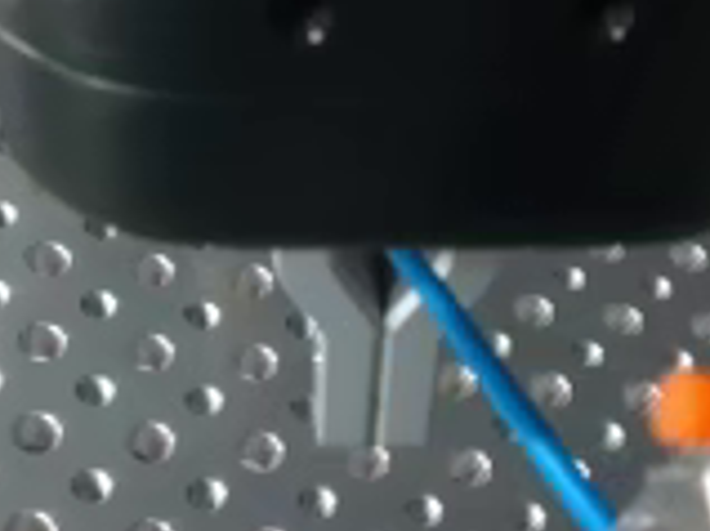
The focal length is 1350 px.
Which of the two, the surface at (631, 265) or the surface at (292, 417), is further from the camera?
the surface at (631, 265)
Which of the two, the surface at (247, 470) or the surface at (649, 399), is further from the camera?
the surface at (649, 399)
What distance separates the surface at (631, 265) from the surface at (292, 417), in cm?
9.2 cm
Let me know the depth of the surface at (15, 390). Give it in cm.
23.6 cm
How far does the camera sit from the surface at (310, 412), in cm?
25.2 cm
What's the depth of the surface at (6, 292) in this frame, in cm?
25.1 cm
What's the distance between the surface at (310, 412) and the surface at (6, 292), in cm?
6.1 cm
